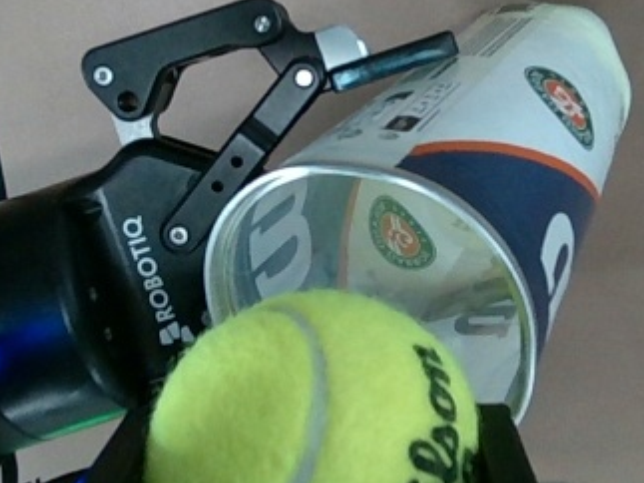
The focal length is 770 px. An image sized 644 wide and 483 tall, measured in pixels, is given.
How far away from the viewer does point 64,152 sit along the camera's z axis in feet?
1.592

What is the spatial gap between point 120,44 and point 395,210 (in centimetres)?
9.2

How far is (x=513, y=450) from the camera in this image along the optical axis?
138 mm

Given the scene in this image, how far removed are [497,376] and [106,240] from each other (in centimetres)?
12.2

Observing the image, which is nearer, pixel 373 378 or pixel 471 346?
pixel 373 378

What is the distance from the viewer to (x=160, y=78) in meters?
0.223

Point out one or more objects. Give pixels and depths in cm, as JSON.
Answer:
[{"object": "yellow tennis ball", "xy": [308, 472], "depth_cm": 12.9}]

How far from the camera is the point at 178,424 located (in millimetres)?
140

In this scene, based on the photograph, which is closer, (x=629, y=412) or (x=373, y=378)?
(x=373, y=378)

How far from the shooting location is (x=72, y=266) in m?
0.219

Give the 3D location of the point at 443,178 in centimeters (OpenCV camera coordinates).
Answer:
(2.4, -1.3, 15.3)

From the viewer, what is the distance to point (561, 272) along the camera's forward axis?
0.171 m

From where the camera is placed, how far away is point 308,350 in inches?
5.48

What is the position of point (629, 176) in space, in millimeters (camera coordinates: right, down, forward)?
(138, -29, 338)

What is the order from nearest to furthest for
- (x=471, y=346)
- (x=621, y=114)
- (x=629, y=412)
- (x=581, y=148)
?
1. (x=471, y=346)
2. (x=581, y=148)
3. (x=621, y=114)
4. (x=629, y=412)

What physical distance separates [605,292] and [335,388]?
26.9 cm

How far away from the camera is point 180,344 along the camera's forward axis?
23.9 cm

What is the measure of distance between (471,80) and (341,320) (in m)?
0.087
